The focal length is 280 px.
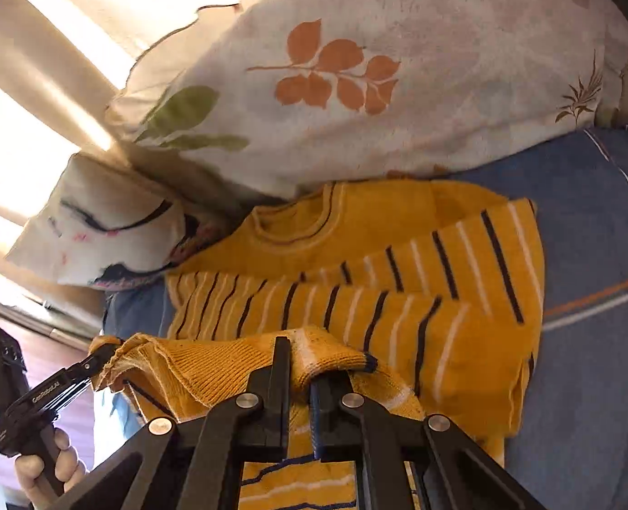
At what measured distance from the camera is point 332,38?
5.39 inches

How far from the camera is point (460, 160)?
223mm

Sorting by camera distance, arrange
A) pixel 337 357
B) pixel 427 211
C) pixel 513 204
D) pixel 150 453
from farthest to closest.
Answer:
pixel 427 211 → pixel 513 204 → pixel 337 357 → pixel 150 453

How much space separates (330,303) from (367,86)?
0.169 m

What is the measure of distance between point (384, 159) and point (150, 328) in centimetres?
47.2

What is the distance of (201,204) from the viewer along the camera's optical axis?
14.49 inches

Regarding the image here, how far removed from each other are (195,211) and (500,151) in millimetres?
373

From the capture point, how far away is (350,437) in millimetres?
66

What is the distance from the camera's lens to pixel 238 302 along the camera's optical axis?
291 mm

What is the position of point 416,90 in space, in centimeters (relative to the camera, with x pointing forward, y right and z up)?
(16.4, 7.4, 11.6)

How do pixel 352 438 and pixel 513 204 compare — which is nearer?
pixel 352 438

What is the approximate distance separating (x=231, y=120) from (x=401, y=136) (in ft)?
0.447

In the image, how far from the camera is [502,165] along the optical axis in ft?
0.704

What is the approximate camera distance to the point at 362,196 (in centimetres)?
26.8

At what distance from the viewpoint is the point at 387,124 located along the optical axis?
19.6 cm

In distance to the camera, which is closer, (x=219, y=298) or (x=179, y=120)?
(x=179, y=120)

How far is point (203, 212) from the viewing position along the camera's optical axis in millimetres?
372

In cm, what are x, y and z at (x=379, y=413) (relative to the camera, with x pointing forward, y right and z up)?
(6.9, 1.9, -4.4)

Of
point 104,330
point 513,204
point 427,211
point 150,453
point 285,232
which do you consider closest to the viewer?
point 150,453

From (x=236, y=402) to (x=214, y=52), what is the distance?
209 millimetres

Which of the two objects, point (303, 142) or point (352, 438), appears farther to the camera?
point (303, 142)

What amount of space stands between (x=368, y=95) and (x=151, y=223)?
275 millimetres

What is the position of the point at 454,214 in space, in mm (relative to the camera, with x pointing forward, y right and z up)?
(225, 125, 37)
